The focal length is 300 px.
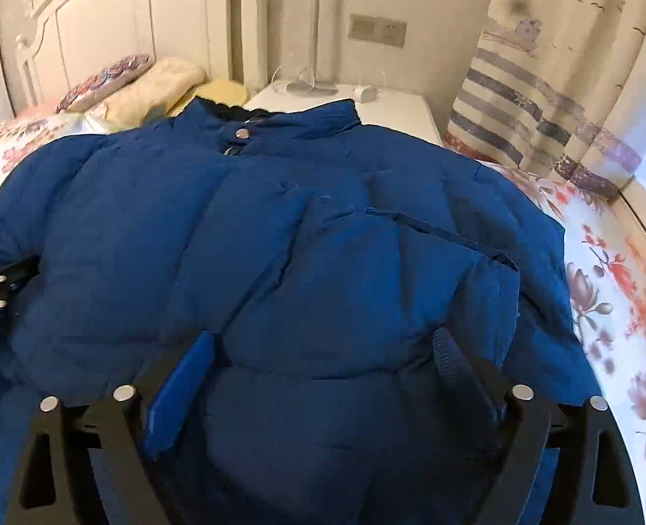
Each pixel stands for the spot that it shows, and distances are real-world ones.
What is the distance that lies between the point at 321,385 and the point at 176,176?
14.0 centimetres

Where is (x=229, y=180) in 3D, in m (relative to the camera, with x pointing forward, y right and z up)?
(0.159, -0.053, 0.046)

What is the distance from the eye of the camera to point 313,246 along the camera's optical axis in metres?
0.131

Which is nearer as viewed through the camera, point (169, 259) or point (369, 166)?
point (169, 259)

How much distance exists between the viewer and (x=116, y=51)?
0.753 m

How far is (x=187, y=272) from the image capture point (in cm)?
12.3

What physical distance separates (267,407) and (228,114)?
0.296 meters

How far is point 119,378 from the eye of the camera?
9.0 cm

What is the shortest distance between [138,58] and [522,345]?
1136mm

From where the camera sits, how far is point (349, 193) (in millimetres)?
174

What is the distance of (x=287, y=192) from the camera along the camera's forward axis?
0.504 feet

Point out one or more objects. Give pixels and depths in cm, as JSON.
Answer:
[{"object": "striped curtain", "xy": [541, 93], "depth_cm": 41.6}]

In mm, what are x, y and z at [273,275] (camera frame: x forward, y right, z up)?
(124, -21, -5)

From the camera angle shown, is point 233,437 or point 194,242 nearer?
point 233,437

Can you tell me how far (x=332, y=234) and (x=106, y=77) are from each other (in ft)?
3.153

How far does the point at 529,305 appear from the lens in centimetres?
12.8

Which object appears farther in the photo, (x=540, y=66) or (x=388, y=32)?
(x=388, y=32)

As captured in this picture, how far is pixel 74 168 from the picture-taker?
16.6 cm
